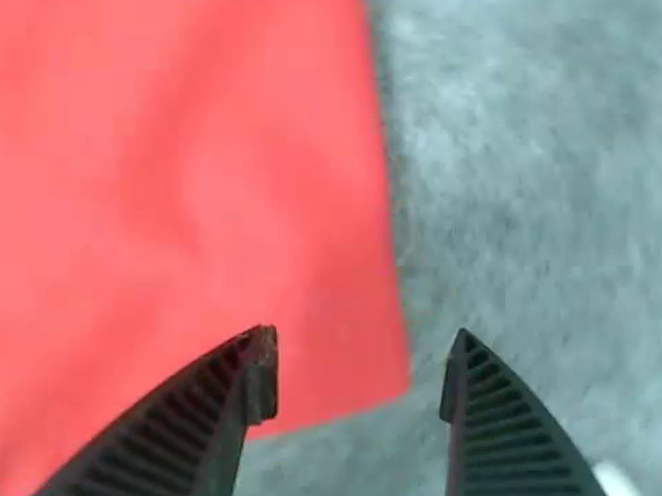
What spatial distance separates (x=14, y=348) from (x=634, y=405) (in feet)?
0.677

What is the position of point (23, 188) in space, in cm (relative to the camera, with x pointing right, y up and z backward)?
(-7.9, 1.5, -15.8)

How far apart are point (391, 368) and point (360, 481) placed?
4.2 centimetres

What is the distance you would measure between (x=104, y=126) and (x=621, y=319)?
0.577ft

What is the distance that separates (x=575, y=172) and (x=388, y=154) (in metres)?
0.061

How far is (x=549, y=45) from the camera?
17.8cm

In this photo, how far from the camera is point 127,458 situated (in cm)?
9.1

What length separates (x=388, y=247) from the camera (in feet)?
0.607

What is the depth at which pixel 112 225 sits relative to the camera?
165 millimetres

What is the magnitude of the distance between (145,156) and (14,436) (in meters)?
0.090

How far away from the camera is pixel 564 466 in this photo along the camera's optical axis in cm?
8.9

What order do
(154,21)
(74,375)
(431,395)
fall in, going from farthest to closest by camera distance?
(431,395)
(74,375)
(154,21)

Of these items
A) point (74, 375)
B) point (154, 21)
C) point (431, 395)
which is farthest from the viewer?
point (431, 395)

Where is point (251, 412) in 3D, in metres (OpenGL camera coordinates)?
(-0.016, -0.032, -0.120)

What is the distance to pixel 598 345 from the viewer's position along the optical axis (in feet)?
0.699

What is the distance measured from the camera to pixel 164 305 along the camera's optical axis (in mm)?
175

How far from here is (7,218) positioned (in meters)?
0.159

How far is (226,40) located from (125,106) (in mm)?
31

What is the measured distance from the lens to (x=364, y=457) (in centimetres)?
20.4

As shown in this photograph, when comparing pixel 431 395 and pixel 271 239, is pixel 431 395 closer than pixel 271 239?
No

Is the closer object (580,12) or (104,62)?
(104,62)

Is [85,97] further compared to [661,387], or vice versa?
[661,387]

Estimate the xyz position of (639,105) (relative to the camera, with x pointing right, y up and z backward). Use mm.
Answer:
(95, 44, -191)
